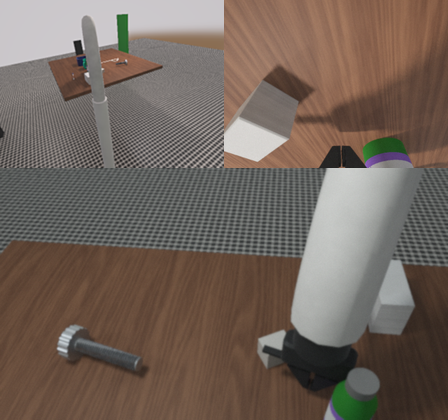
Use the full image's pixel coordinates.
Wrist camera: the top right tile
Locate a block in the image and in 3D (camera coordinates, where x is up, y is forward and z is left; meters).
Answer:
(259, 123), at (-0.022, 0.076, 0.041)

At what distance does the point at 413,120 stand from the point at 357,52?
0.287 ft

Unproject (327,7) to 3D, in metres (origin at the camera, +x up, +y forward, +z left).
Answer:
(0.038, 0.071, 0.004)

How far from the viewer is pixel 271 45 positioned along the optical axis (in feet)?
0.268

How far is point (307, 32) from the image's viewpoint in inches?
3.08

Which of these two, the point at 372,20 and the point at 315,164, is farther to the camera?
the point at 315,164

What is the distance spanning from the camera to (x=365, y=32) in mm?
79

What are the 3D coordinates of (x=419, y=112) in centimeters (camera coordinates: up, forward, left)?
(-2.4, 12.2, -7.1)

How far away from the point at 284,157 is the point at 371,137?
10.4cm

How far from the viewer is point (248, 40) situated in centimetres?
7.9

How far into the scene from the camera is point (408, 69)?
95 millimetres

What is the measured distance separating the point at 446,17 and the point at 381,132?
104mm

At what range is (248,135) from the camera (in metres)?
0.079

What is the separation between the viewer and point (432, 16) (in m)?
0.075

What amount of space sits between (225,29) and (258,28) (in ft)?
0.059

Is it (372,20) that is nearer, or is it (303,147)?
(372,20)

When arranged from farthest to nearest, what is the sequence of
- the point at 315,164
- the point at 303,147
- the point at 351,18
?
the point at 315,164, the point at 303,147, the point at 351,18

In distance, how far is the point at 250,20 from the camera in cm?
7.3
